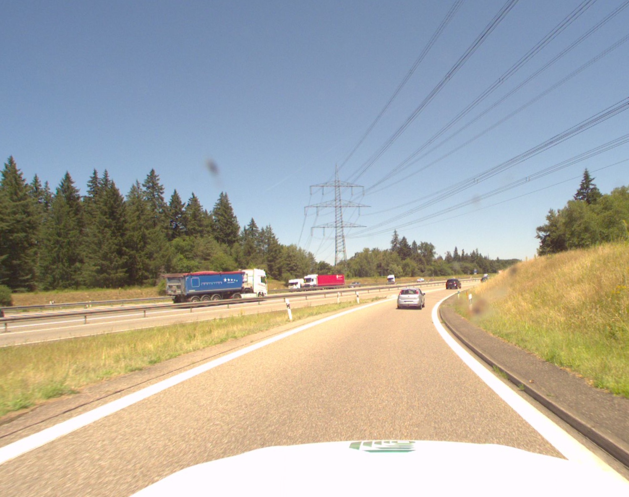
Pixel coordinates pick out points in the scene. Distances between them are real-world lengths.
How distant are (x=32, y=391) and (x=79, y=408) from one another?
58.7 inches

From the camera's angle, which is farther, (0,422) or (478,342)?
(478,342)

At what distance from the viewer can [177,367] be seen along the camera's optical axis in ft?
27.2

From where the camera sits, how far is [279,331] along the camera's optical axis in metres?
15.0

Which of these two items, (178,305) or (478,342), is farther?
(178,305)

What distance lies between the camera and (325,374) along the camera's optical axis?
23.9ft

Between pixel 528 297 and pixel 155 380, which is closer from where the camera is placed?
pixel 155 380

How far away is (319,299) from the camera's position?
153 feet

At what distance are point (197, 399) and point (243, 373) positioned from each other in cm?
170

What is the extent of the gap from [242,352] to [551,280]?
52.4 feet

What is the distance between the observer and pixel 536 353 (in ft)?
25.4

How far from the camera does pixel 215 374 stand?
24.7 ft

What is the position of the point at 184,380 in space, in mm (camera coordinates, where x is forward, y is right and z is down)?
(7119, -2144, 2216)

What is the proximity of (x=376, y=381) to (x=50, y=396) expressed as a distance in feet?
15.6

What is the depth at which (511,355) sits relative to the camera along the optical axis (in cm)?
797

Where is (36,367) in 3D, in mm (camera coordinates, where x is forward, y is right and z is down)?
(9099, -5548, 2437)

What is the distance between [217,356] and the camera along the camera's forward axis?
946 centimetres

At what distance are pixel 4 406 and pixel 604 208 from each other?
8093cm

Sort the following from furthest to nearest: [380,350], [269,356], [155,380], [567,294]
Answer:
[567,294] > [380,350] > [269,356] > [155,380]

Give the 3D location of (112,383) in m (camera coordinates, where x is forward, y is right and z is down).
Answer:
(7.14, -3.27, 2.24)

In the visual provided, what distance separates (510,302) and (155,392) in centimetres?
1558

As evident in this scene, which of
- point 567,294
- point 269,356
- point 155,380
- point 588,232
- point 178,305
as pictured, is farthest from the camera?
point 588,232

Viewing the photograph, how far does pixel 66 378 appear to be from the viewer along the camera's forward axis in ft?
25.0
